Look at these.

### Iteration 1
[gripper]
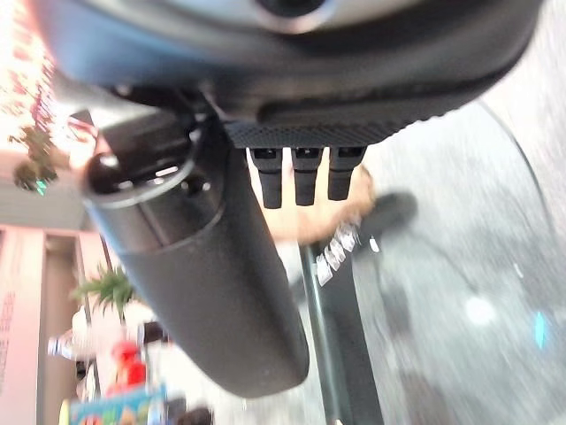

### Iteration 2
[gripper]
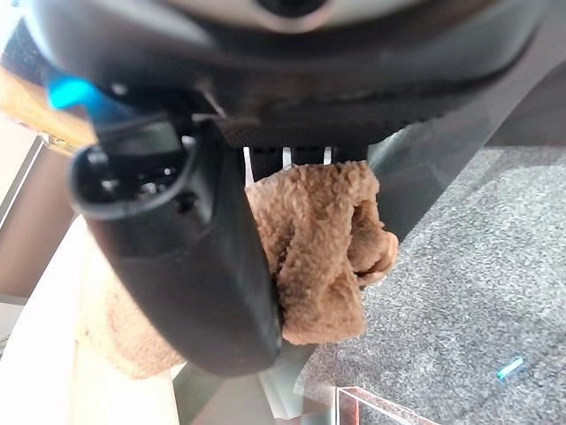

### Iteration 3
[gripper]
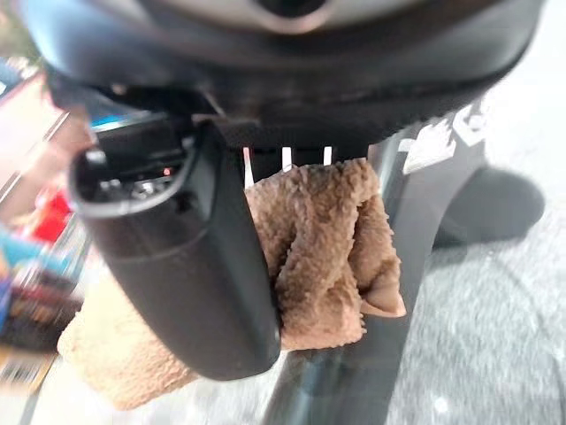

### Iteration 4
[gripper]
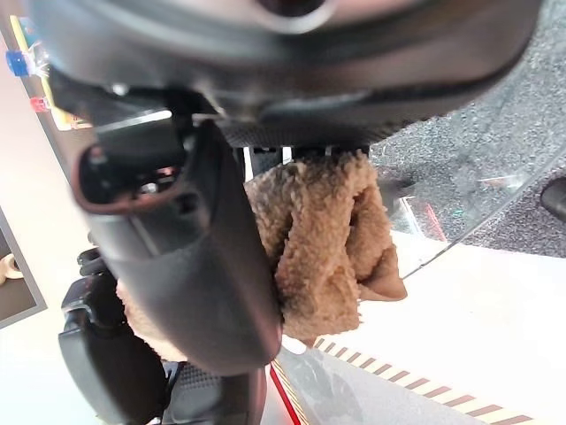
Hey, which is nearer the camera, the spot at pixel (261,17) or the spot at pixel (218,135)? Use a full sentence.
Of the spot at pixel (261,17) and the spot at pixel (218,135), the lower depth value goes to the spot at pixel (261,17).

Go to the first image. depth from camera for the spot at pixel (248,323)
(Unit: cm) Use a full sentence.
Relative to the camera, the spot at pixel (248,323) sits at a depth of 9.6 centimeters.

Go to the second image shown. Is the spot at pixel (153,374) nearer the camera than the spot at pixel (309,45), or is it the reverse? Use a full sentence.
Looking at the spot at pixel (153,374) and the spot at pixel (309,45), what sits nearer the lens is the spot at pixel (309,45).

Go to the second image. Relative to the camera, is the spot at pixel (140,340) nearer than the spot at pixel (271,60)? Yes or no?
No

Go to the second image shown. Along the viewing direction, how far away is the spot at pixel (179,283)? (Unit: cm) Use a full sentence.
Relative to the camera, the spot at pixel (179,283) sits at a depth of 6.9 centimeters.

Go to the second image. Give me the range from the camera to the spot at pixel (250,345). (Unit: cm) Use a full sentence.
Relative to the camera, the spot at pixel (250,345) sits at a depth of 8.8 centimeters.

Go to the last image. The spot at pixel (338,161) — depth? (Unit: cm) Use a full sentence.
The z-distance from the camera to the spot at pixel (338,161) is 9.1 centimeters.

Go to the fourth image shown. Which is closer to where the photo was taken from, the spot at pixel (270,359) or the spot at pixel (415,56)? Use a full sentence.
The spot at pixel (270,359) and the spot at pixel (415,56) differ in depth, and the closer of them is the spot at pixel (415,56).

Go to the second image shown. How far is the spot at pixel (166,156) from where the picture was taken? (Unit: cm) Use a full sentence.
The estimated depth of the spot at pixel (166,156) from the camera is 6.0 centimeters.

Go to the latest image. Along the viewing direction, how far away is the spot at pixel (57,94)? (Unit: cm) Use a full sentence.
From where the picture was taken, the spot at pixel (57,94) is about 5.0 centimeters away.

